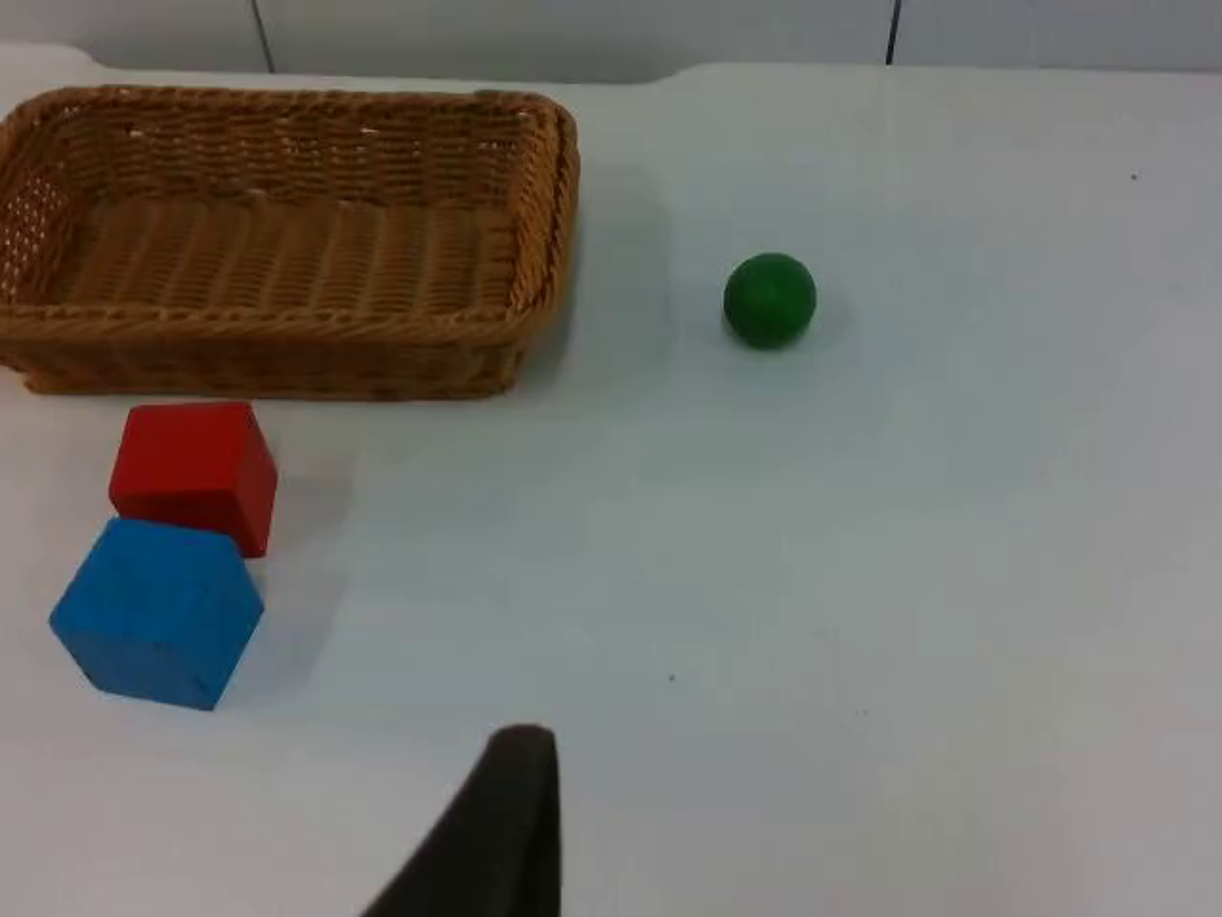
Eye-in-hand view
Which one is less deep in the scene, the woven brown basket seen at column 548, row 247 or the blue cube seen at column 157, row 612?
The blue cube.

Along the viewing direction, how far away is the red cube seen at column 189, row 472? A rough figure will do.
Approximately 46 cm.

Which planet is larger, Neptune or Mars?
Neptune

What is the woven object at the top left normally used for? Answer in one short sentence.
It is used for holding or carrying things.

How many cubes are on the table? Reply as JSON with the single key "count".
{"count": 2}

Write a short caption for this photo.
Basket and colourful toy shapes on a white table

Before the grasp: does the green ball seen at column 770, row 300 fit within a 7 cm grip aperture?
Yes.

